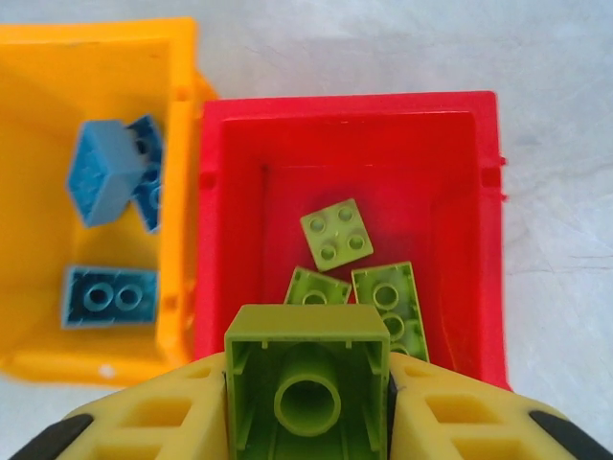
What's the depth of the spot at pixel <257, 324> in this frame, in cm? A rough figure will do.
8 centimetres
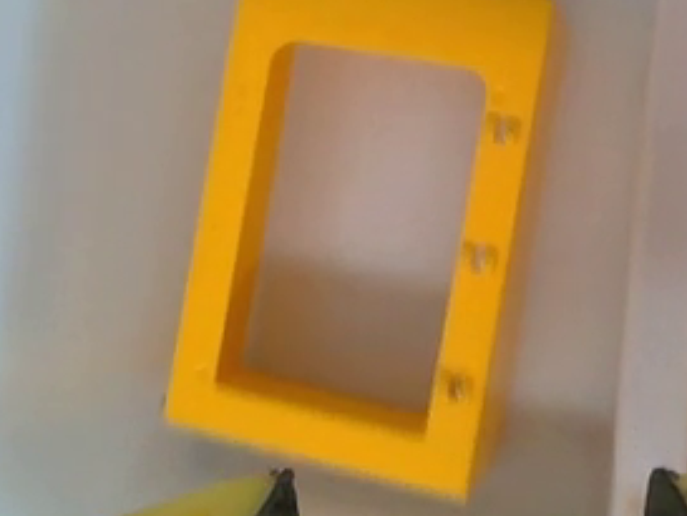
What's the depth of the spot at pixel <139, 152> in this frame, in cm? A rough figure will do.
21 centimetres
